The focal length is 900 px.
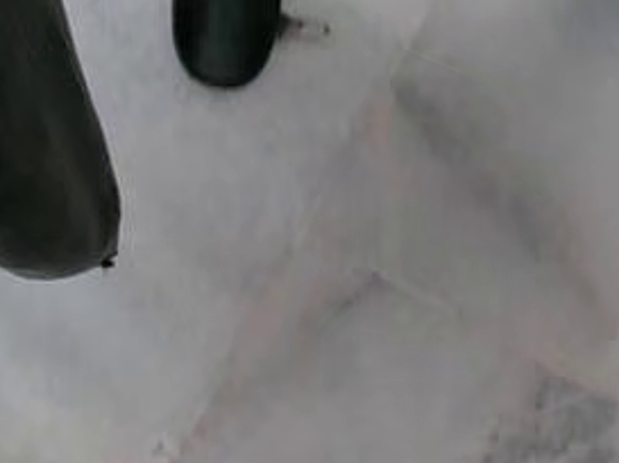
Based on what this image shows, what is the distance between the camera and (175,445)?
655 millimetres

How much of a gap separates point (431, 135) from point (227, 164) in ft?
0.494

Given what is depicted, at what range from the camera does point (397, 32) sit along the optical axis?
0.664 m

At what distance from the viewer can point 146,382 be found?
0.652m

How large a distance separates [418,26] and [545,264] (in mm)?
202

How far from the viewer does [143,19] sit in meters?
0.645

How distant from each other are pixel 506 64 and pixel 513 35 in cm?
2.2

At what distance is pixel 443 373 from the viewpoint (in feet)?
2.209

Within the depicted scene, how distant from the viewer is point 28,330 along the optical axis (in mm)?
644

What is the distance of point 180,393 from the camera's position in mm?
655

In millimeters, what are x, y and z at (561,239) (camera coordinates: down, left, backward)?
(6, -194, -683)

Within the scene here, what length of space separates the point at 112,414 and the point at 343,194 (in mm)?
230

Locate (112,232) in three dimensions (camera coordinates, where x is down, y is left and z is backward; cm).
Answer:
(0.0, 2.3, -10.7)

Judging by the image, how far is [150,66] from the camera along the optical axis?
64.6 centimetres

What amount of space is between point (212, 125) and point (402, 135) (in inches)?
5.40

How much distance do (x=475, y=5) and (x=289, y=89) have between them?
15.1 cm

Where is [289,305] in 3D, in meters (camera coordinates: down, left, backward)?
(0.055, 0.014, -0.661)

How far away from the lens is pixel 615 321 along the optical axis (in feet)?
2.259
